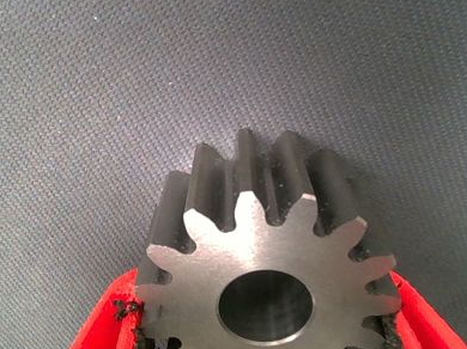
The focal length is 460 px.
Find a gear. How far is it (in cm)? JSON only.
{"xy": [290, 292], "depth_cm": 8.3}
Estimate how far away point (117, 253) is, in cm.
9.9
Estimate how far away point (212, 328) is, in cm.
7.5
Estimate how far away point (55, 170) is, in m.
0.091
